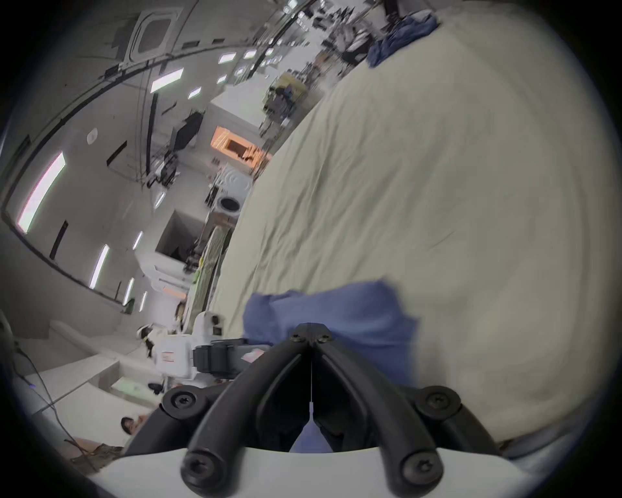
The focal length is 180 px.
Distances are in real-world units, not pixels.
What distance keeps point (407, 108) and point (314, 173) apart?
0.235 metres

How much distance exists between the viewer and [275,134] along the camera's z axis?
19.171 ft

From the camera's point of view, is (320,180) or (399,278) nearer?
(399,278)

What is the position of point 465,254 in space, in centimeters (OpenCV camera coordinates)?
(11.7, 0.4, 10.8)

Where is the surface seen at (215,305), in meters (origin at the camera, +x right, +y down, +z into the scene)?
(-0.450, 0.265, 0.773)

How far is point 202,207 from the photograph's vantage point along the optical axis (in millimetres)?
6789

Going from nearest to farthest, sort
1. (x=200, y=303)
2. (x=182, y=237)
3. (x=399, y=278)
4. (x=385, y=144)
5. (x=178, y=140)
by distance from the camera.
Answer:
(x=399, y=278) → (x=385, y=144) → (x=200, y=303) → (x=178, y=140) → (x=182, y=237)

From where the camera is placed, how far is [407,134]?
0.196 metres

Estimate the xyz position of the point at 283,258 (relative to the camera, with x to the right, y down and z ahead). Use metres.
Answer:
(-0.051, 0.018, 0.346)

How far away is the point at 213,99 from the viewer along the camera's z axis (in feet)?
16.310

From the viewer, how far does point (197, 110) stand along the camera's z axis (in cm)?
518.3

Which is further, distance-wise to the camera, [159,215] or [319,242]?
[159,215]

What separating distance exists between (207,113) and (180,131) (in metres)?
1.462

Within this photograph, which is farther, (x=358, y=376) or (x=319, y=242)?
(x=319, y=242)

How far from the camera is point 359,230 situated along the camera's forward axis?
21.3cm

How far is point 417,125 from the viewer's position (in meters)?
0.184

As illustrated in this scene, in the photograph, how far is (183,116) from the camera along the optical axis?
16.736 feet

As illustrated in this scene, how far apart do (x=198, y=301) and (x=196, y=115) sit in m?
7.774

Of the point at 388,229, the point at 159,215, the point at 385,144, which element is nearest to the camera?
the point at 388,229

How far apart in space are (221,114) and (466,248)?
837.2cm

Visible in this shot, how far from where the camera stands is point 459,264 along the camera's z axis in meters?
0.110

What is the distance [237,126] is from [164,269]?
20.482ft

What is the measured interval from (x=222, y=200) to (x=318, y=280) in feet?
10.240
